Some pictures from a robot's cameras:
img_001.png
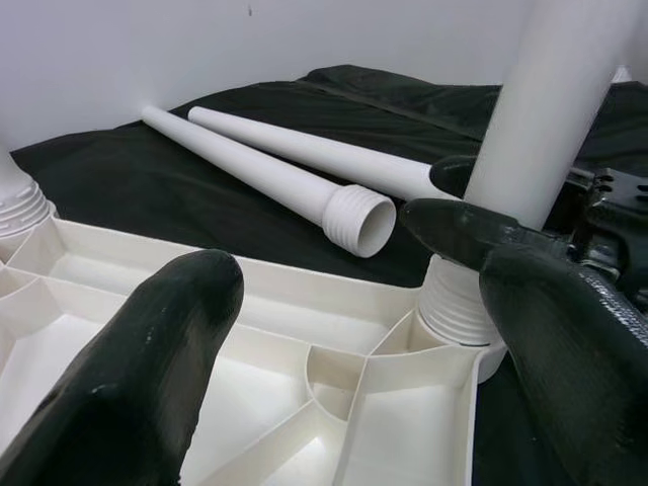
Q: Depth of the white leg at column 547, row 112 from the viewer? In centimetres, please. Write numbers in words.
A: Fifteen centimetres
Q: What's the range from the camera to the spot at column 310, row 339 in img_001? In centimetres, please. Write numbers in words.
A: Twenty-seven centimetres
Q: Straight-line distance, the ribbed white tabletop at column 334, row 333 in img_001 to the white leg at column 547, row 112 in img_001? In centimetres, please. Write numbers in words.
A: Eighteen centimetres
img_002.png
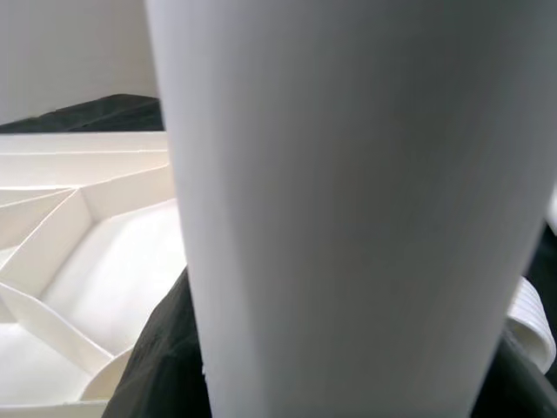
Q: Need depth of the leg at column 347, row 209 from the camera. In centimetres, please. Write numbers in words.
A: Five centimetres
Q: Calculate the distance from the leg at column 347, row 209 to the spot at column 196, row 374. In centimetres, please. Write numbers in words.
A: Four centimetres
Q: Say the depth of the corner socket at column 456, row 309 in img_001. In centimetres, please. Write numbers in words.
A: Twenty-one centimetres
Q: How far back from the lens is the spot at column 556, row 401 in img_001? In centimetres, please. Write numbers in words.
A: Seven centimetres
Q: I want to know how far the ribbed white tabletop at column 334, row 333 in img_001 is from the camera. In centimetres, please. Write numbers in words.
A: Twenty-eight centimetres
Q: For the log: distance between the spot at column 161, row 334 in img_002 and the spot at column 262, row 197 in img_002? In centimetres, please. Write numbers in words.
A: Three centimetres
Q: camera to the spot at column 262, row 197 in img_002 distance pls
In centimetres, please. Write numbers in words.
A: Five centimetres
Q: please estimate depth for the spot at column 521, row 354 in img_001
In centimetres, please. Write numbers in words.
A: Eight centimetres
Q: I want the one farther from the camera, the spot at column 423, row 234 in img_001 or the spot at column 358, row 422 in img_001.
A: The spot at column 358, row 422 in img_001
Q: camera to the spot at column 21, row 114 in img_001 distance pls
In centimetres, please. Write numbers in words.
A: Fifty centimetres
